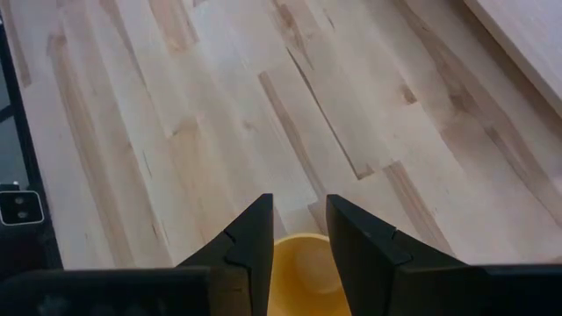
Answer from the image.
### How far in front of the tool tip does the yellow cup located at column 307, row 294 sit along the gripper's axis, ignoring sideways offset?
Around 0.118 m to go.

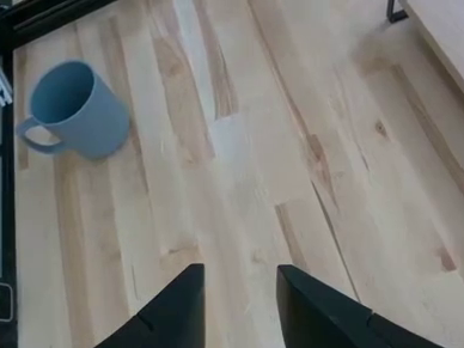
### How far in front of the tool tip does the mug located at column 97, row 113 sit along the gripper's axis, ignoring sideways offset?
Around 0.346 m to go.

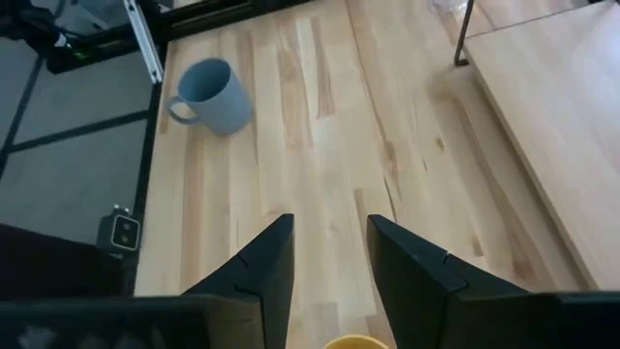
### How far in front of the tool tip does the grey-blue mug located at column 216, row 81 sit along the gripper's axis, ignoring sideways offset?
Around 0.420 m to go.

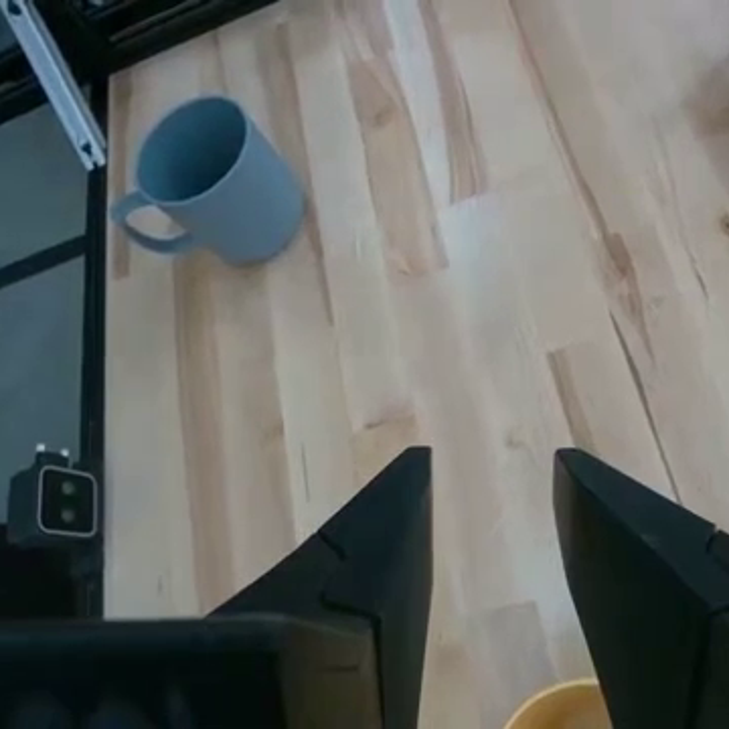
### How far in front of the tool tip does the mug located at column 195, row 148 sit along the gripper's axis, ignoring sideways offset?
Around 0.389 m to go.

